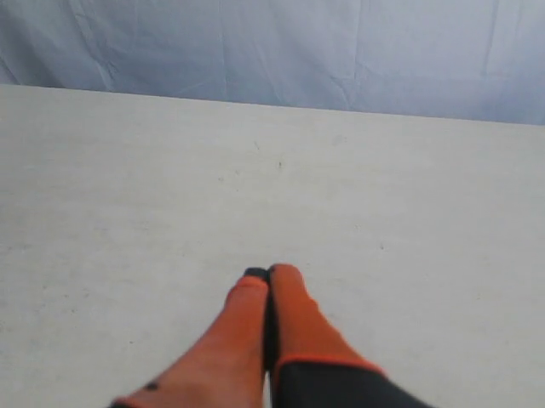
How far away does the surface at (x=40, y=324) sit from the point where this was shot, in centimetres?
34.2
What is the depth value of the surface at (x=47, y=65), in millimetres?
802
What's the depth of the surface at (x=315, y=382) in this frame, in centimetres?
6.5
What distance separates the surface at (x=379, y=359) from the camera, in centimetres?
32.5
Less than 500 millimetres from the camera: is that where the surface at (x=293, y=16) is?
No
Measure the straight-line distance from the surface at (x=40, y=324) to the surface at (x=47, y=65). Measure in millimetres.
621
